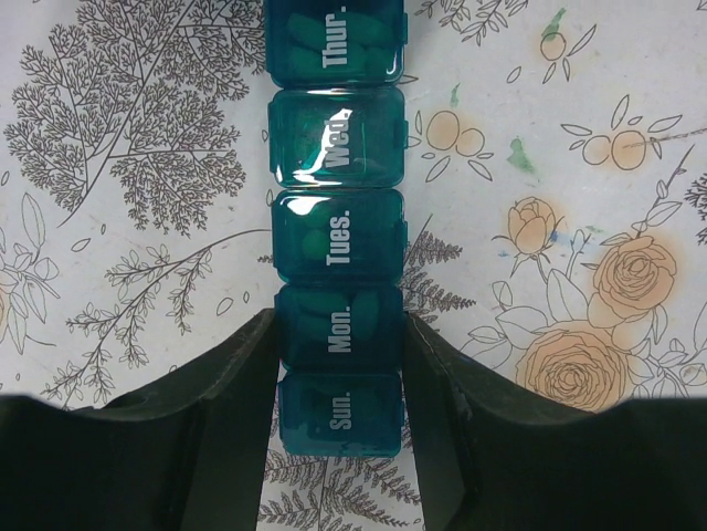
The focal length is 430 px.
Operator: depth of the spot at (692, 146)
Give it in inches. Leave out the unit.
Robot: 5.5
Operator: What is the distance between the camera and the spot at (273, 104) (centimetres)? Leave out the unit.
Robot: 12.4
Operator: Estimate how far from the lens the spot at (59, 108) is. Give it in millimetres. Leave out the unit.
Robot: 154
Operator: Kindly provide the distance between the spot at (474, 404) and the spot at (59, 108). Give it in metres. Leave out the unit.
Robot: 0.170
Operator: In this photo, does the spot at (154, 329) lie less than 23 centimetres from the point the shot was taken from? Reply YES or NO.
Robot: YES
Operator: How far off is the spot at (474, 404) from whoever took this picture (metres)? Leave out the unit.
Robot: 0.071
